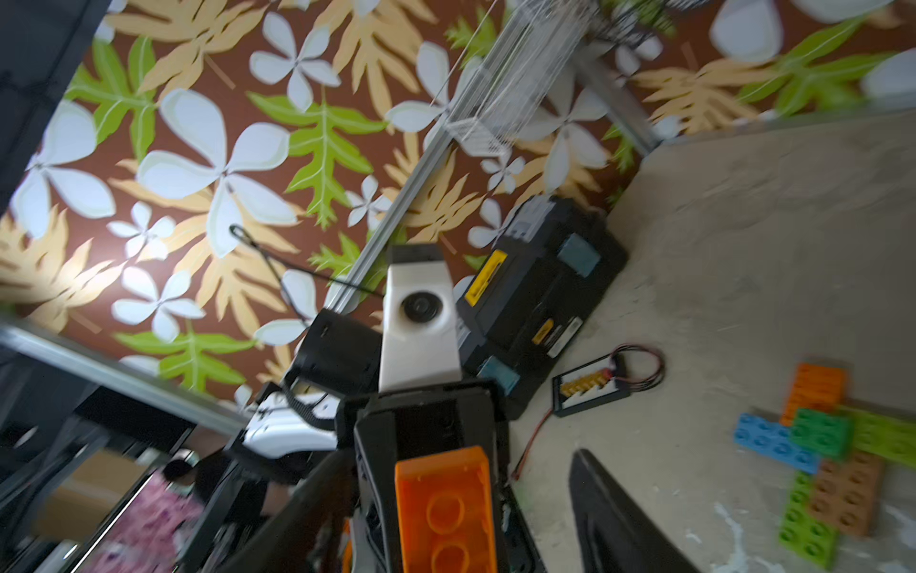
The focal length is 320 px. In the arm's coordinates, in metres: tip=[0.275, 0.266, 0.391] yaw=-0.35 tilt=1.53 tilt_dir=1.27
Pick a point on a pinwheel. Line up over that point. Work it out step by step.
Pinwheel: at (823, 447)
Going straight down, the gripper lands at: (493, 487)
Offset right in the image ≈ 0.076 m
Offset up in the image ≈ 0.118 m
Image right, in the arm's axes = (cos(yaw), sin(yaw)) = (cos(-0.35), sin(-0.35)) = (0.939, -0.343)
Image up, in the arm's axes = (-sin(yaw), cos(yaw)) = (0.343, 0.939)
Move = offset right × image right + offset up × image up = 0.076 × (0.939, -0.343) + 0.118 × (0.343, 0.939) = (0.112, 0.085) m
Target = tip + move = (0.275, 0.266) + (0.112, 0.085) = (0.387, 0.351) m
Length of the move = √(0.112² + 0.085²) = 0.141 m
Already lined up (within 0.02 m)? 0.141 ≥ 0.02, so no
